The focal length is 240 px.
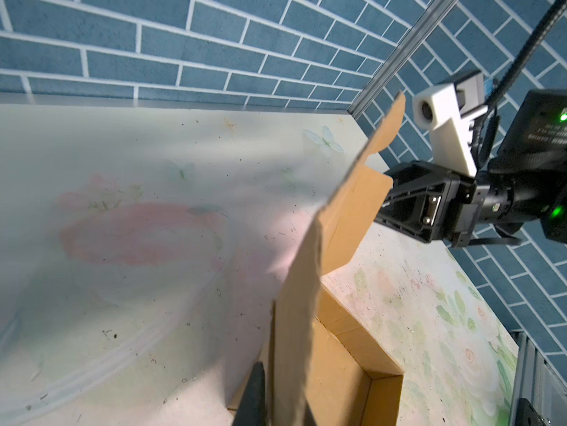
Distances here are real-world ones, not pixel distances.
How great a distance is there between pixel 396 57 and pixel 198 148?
0.619m

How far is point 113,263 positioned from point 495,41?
828 mm

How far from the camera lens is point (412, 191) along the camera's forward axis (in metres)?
0.249

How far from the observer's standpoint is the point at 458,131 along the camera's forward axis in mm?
238

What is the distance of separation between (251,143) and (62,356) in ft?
1.222

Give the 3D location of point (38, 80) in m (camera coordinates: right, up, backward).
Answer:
(-0.309, 0.156, -0.298)

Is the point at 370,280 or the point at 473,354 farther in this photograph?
the point at 473,354

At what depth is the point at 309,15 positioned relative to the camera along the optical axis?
44.8 centimetres

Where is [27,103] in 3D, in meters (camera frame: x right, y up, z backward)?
(-0.314, 0.126, -0.287)

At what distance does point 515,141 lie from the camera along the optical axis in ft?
0.841

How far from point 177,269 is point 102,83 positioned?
0.918ft

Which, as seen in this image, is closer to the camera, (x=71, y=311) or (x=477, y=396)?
(x=71, y=311)

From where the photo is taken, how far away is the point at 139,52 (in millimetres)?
339

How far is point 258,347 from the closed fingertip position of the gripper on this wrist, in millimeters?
200

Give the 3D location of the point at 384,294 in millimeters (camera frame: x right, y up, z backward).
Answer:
(179, -138, -426)

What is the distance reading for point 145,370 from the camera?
20.5 cm

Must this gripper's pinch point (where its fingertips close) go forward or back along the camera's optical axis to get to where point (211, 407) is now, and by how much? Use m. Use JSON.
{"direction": "forward", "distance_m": 0.126}

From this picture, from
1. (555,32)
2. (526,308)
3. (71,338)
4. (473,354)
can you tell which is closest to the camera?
(71,338)

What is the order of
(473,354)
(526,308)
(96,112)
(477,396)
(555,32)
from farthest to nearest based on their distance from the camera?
(526,308), (555,32), (473,354), (477,396), (96,112)

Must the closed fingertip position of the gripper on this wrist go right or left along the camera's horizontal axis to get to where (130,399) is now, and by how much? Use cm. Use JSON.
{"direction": "left", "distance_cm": 12.8}

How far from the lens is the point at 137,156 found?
1.031 feet

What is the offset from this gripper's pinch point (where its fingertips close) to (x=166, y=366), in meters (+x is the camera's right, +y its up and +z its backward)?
(-0.107, -0.080, -0.124)

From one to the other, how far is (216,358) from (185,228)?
0.147 m

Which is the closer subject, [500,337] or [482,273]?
[500,337]

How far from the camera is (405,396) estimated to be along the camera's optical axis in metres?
0.340

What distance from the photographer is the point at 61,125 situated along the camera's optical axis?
28.2 centimetres

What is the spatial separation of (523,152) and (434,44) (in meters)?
0.545
